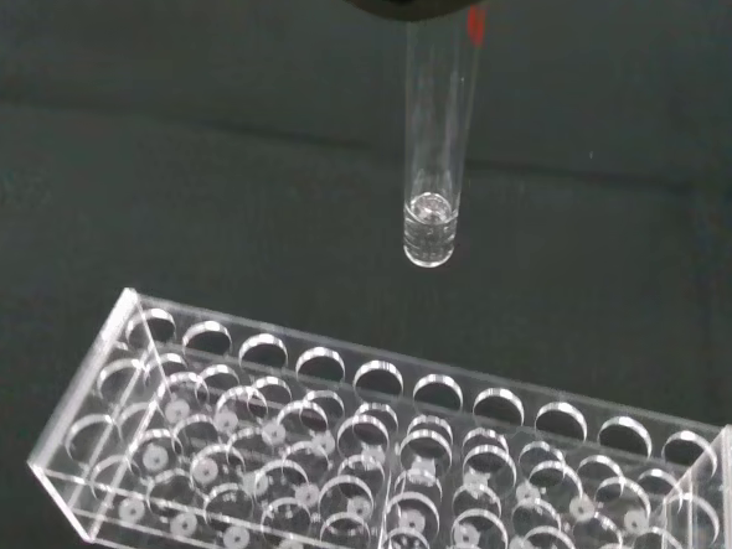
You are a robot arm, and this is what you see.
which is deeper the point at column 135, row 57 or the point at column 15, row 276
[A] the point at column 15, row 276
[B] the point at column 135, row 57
B
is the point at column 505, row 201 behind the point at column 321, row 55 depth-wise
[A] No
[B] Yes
A
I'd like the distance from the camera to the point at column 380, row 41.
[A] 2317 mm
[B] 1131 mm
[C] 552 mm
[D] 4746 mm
C
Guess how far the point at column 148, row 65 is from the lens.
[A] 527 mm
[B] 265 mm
A
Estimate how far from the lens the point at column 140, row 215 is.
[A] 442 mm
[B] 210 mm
A
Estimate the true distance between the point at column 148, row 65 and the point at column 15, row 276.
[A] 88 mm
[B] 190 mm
B
